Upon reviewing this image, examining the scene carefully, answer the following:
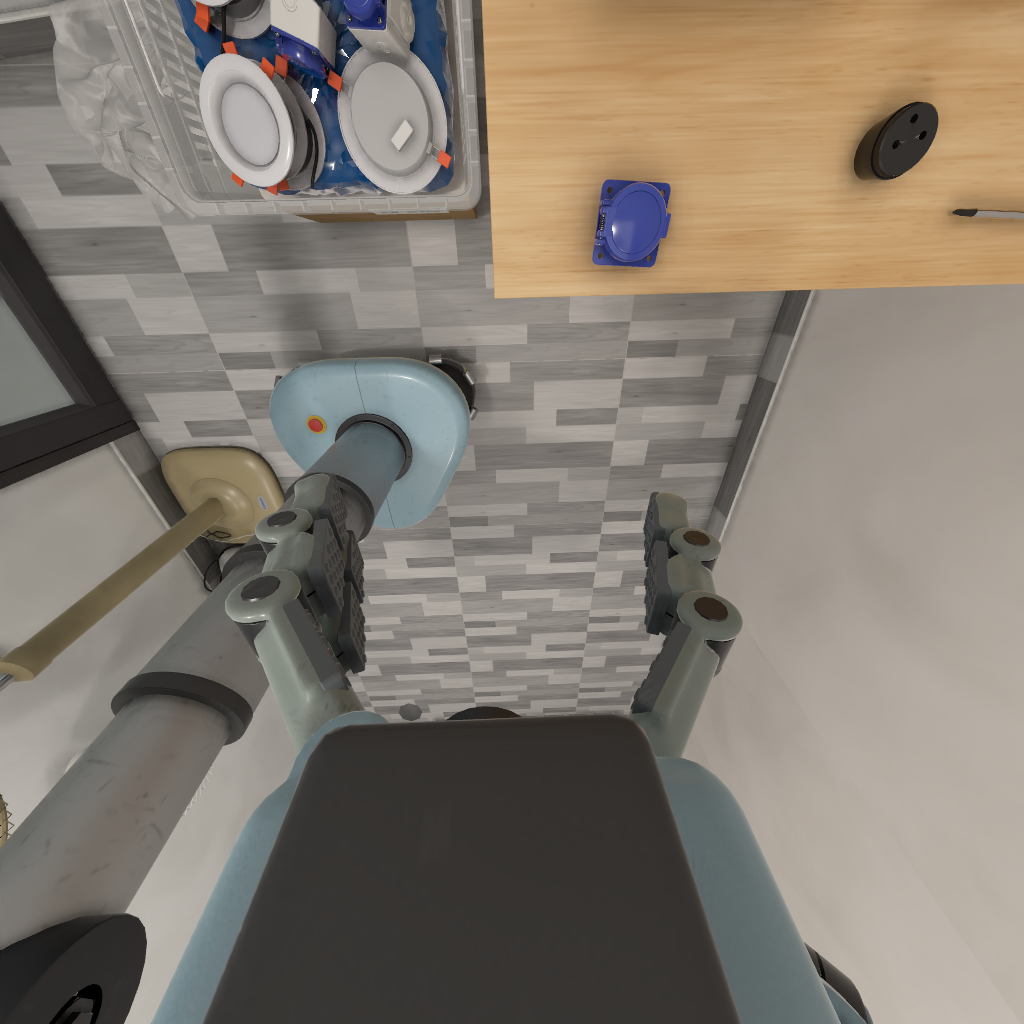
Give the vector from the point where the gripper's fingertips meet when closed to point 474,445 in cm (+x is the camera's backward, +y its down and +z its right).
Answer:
(-108.1, -22.9, -12.3)

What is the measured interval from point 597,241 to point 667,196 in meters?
0.07

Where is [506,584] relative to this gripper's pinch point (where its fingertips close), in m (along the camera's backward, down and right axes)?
(-1.444, 0.319, -0.019)

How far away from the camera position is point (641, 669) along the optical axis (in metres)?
1.97

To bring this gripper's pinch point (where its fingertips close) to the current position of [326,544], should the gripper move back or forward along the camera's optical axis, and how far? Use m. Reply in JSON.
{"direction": "back", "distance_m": 0.047}

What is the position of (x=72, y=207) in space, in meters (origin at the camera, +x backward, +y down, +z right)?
(-0.865, -0.732, -1.057)

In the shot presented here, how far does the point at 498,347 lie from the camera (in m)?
1.06

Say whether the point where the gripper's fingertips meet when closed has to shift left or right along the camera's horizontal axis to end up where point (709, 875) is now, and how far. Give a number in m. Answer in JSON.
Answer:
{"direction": "right", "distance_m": 0.027}

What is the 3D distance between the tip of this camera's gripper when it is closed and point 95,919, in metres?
0.40

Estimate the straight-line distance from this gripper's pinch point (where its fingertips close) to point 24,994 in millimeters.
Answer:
382

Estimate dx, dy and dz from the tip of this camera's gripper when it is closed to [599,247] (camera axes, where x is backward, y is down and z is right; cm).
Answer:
(-16.9, -23.3, 8.2)

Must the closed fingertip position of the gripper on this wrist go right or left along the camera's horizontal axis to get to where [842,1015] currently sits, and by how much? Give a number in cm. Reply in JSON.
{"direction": "right", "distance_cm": 12.7}

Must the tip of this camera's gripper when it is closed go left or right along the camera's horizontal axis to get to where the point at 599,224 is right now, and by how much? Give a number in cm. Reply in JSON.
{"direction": "right", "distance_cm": 7.8}

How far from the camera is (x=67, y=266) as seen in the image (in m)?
0.93

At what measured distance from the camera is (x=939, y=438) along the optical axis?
66.4 cm

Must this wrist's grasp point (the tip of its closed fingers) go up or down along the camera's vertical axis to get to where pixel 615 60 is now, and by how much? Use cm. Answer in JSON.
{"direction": "up", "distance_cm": 34.4}

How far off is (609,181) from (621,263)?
58 mm

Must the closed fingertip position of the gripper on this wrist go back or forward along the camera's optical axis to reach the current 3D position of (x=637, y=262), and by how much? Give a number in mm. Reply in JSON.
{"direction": "forward", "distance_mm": 176}

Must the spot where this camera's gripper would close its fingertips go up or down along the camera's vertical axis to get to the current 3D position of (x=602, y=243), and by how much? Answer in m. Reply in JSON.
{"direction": "up", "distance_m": 0.229}
